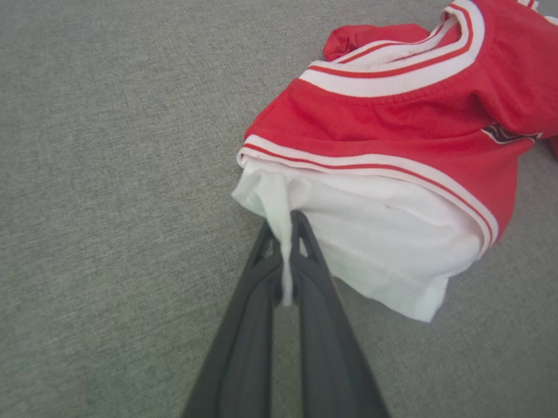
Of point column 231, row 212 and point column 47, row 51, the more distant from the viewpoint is point column 47, row 51.
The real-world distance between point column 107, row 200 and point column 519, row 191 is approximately 0.271 m.
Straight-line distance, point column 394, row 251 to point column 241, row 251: 0.078 m.
